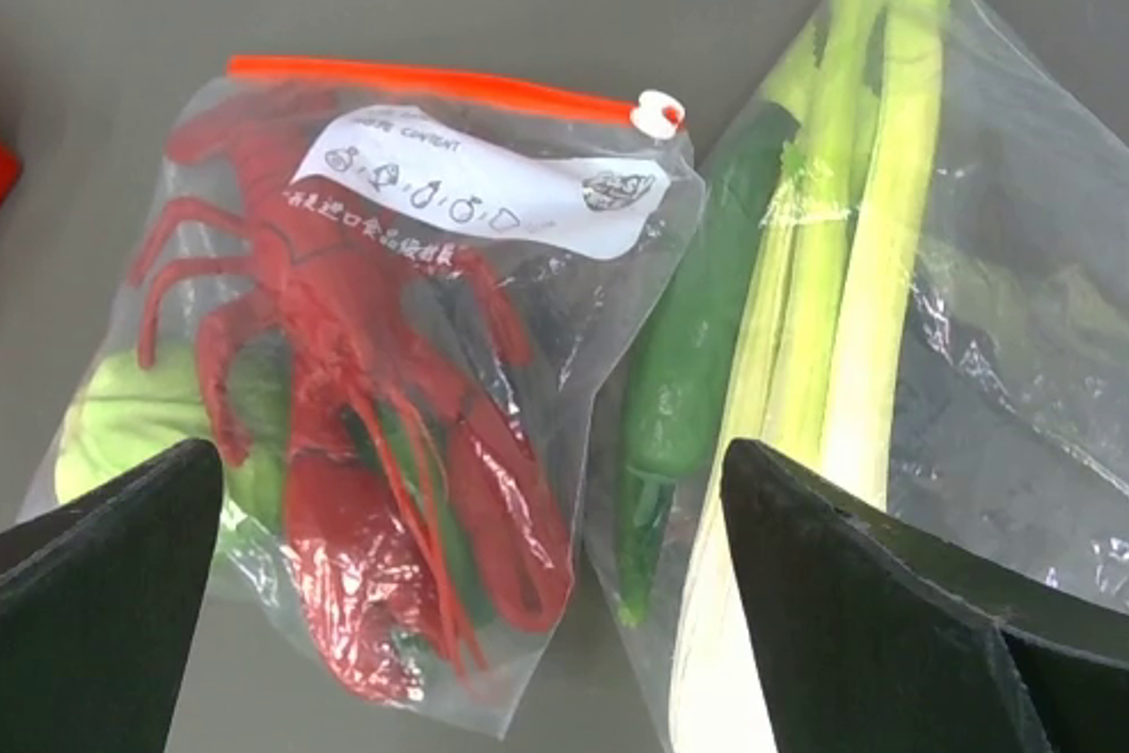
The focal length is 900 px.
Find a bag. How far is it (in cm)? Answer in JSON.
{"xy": [397, 271], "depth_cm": 33.6}
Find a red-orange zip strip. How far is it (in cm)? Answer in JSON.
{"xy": [495, 90], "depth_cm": 39.4}
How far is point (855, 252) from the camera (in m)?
0.28
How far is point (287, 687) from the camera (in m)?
0.40
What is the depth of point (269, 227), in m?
0.35
